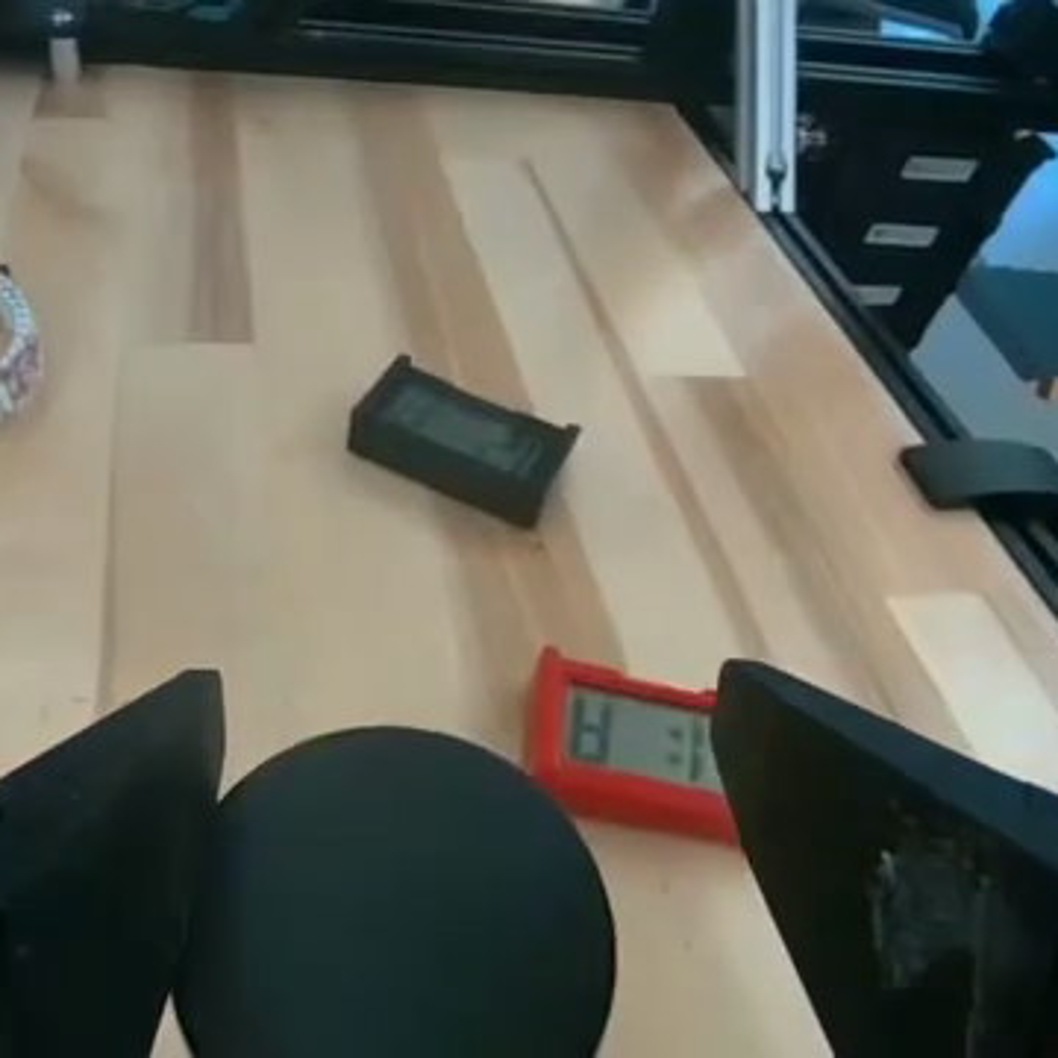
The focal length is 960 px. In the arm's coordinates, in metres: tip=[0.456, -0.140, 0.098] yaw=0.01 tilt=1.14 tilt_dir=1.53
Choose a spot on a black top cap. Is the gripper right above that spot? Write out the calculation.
Black top cap: at (389, 897)
Where the gripper would land: (379, 1027)
Gap right in the image ≈ -0.011 m
Gap up in the image ≈ -0.023 m (measured parallel to the ground, though from here the point appears above the landing spot)
Image right, in the arm's axes = (cos(yaw), sin(yaw)) = (cos(0.01), sin(0.01)) = (1.000, 0.010)
Image up, in the arm's axes = (-sin(yaw), cos(yaw)) = (-0.010, 1.000)
Move = gap right · image right + gap up · image up = -0.011 · (1.000, 0.010) + (-0.023) · (-0.010, 1.000) = (-0.011, -0.023) m
Target = tip + move = (0.456, -0.140) + (-0.011, -0.023) = (0.445, -0.163) m
Distance to move = √((-0.011)² + (-0.023)²) = 0.025 m
Lined up (within 0.02 m)? 0.025 ≥ 0.02, so no
